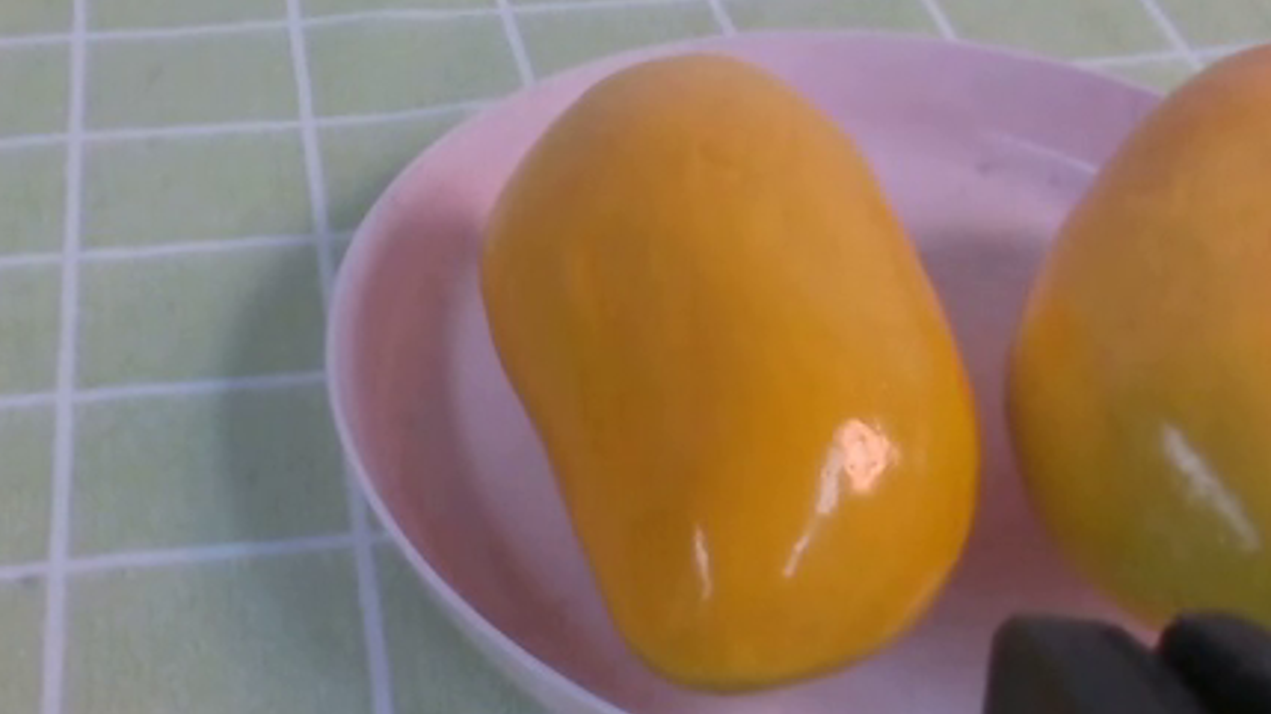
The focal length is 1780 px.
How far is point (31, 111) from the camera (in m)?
0.38
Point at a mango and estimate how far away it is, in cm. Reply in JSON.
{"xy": [721, 330], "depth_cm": 23.8}
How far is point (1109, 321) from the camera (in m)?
0.25
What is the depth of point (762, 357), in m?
0.23
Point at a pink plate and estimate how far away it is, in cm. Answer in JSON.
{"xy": [982, 140], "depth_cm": 35.7}
